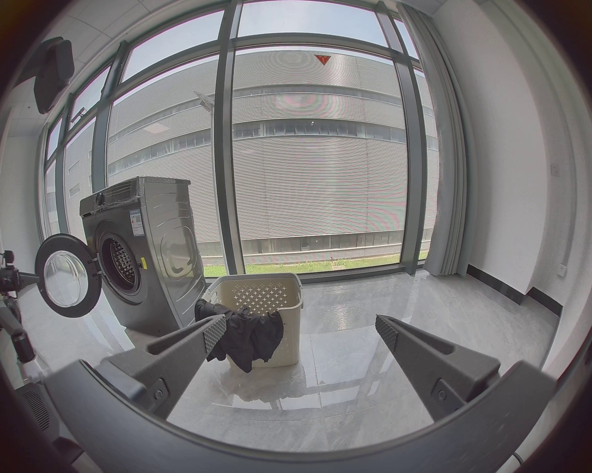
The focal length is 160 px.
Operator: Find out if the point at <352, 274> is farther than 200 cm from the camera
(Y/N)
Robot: N.
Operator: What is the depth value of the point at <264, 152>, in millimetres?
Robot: 1033 mm or so.
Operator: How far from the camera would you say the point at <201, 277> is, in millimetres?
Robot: I'd estimate 921 mm.
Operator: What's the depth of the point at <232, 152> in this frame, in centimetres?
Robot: 100.6 cm.
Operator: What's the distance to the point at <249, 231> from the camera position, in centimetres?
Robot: The point at <249, 231> sits about 117.8 cm away.
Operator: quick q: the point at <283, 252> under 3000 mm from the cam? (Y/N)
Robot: Y.
